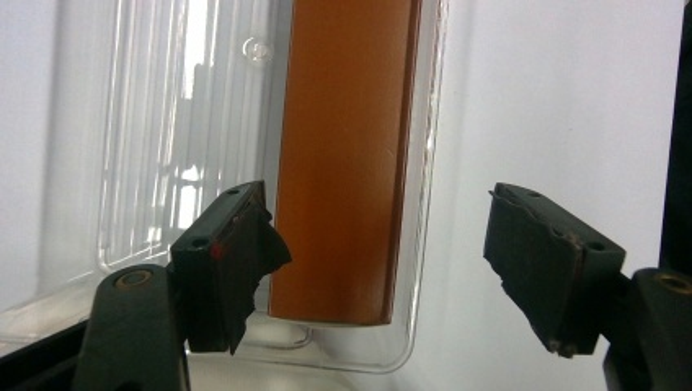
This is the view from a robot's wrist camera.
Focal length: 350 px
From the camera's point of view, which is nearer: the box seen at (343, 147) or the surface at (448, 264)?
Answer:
The box seen at (343, 147), it seems.
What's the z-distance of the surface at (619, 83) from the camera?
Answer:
The surface at (619, 83) sits about 20cm away.
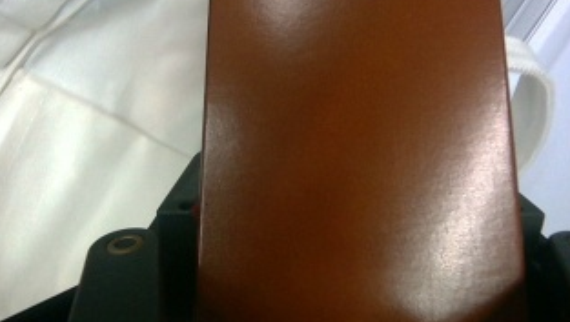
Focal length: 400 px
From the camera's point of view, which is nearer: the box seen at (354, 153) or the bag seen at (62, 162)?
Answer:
The box, it seems.
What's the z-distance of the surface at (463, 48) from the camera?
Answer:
The surface at (463, 48) sits about 8cm away.
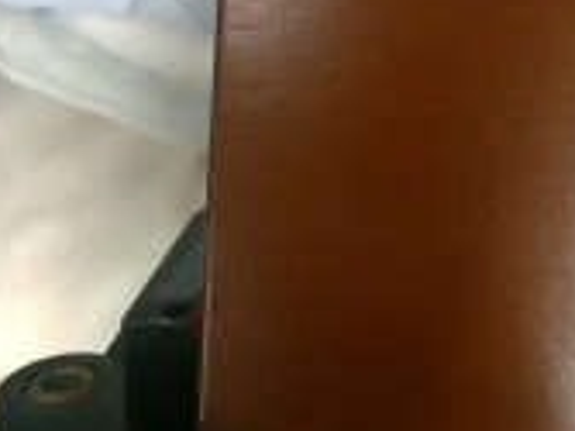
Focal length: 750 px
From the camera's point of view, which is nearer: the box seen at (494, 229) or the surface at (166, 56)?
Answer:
The box seen at (494, 229), it seems.
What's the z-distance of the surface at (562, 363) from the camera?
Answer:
The surface at (562, 363) sits about 7cm away.
